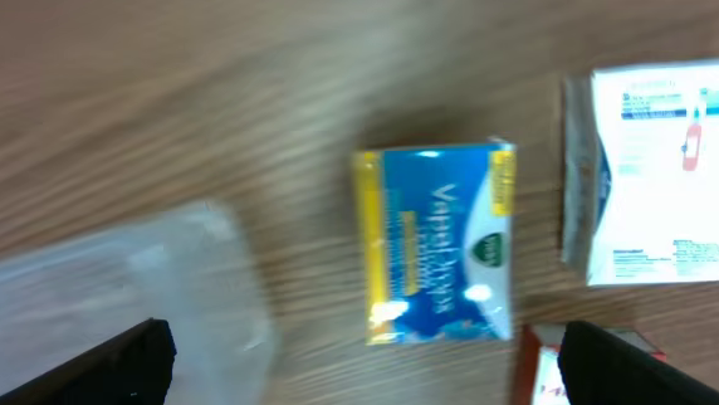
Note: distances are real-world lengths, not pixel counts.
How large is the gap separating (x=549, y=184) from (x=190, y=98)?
8.59 inches

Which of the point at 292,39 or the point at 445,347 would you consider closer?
the point at 292,39

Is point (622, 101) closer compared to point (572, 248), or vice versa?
point (622, 101)

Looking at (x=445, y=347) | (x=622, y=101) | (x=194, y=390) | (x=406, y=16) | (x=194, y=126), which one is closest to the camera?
(x=622, y=101)

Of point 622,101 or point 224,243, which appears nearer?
point 622,101

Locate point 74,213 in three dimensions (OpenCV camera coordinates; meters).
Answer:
(-0.185, 0.007, 0.264)

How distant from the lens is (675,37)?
0.701ft

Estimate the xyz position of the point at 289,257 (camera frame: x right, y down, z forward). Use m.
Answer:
(-0.044, 0.035, 0.262)

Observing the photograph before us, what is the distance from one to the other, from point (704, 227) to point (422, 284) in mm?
143

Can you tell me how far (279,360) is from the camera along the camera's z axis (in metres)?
0.282

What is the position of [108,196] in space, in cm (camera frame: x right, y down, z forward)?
(-16.0, -0.4, 26.0)

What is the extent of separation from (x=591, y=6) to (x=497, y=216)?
0.129m

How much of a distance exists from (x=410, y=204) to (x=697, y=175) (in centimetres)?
14.0

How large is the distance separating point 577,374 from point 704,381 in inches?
10.30

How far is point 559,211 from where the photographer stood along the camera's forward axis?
242 millimetres

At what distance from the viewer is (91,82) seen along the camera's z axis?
24.2cm

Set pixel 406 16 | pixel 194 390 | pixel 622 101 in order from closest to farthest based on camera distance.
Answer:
pixel 622 101 < pixel 406 16 < pixel 194 390

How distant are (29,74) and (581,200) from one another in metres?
0.329

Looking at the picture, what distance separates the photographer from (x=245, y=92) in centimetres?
23.7

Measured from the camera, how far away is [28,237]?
27.1 centimetres

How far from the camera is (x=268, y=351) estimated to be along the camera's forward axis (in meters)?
0.281

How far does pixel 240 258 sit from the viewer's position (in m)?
0.264

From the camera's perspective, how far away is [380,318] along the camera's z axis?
0.204 meters
